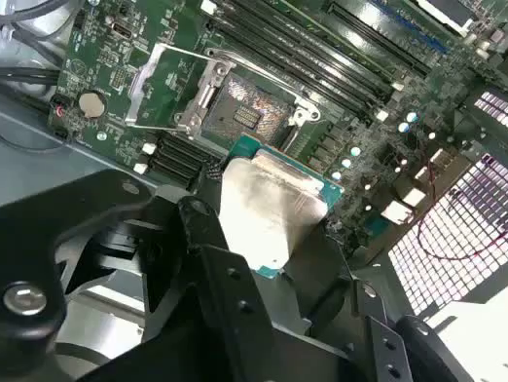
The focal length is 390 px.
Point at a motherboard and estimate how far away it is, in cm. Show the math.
Pixel: (353, 87)
Edges: (51, 127), (454, 127)
Apparent size = 454 - 51 = 403 px
True size ≈ 33.1 cm
Depth = focal length · true size / apparent size = 390 · 33.1 / 403 = 32.0 cm
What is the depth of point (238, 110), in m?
0.306
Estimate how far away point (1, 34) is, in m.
0.296
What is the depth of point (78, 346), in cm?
37.4
